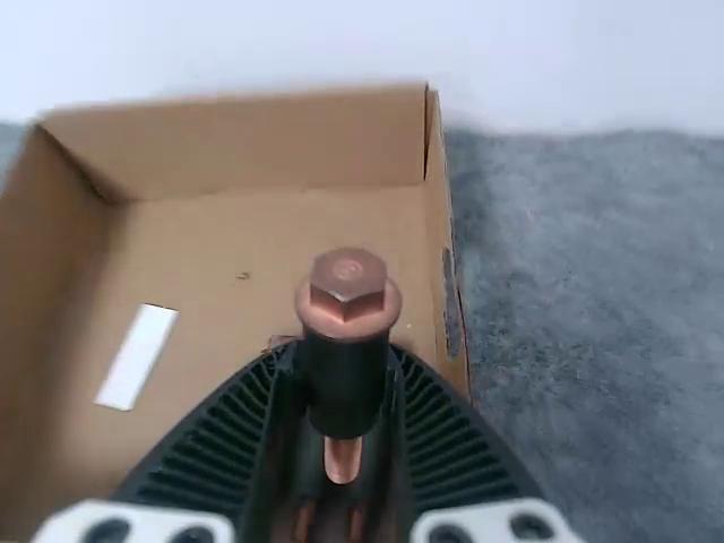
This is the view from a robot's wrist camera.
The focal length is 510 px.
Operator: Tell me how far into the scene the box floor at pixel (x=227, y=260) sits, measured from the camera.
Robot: 27.1 centimeters
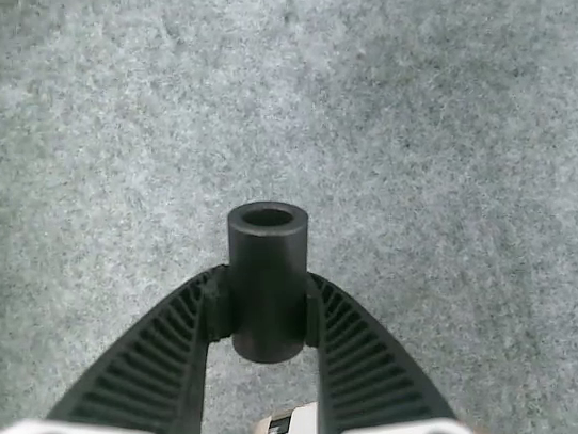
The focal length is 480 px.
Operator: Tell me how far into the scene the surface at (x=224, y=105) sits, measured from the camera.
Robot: 23.2 centimeters
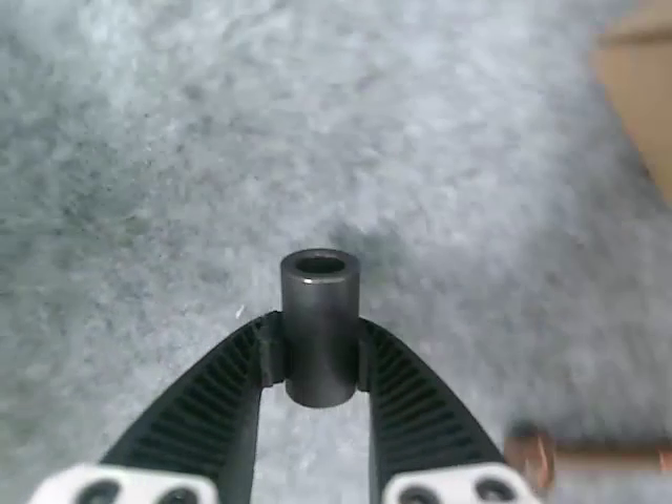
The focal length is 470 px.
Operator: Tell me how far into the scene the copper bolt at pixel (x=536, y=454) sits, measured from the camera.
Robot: 14.1 centimeters
